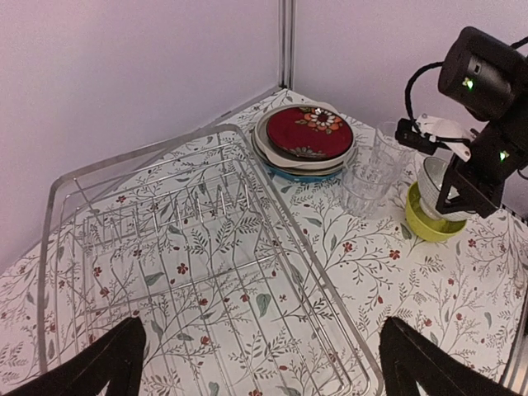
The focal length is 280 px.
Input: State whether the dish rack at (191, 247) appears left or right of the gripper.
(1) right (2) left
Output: (2)
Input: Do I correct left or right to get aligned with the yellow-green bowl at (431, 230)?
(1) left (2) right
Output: (2)
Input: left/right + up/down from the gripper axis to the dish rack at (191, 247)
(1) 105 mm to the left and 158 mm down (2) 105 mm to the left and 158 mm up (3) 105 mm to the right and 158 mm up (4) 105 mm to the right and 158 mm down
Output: (1)
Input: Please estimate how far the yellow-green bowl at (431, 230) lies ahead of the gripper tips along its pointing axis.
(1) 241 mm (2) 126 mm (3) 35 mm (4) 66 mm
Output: (1)
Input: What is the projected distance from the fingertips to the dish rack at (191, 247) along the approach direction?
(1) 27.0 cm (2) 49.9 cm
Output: (1)
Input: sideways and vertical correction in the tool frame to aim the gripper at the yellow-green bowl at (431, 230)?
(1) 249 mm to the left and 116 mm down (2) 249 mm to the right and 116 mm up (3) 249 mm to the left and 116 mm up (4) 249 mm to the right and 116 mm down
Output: (4)
